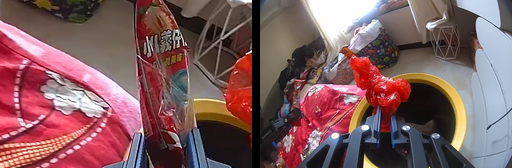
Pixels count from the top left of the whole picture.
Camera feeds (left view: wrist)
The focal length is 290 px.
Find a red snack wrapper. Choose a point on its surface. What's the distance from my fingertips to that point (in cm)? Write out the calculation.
Where the fingertips would meet: at (162, 149), depth ≈ 13.1 cm
Red snack wrapper: at (161, 56), depth ≈ 11.7 cm
Forward = object depth − fingertip depth = 11.7 − 13.1 = -1.4 cm
Right of the fingertips ≈ -0.1 cm
Down from the fingertips ≈ -4.2 cm
Straight-line distance = √(forward² + right² + down²) = √((-1.4)² + (-0.1)² + (-4.2)²) = 4.4 cm
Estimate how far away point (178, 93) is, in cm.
11.6
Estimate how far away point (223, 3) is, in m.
1.189
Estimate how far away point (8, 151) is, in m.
0.227
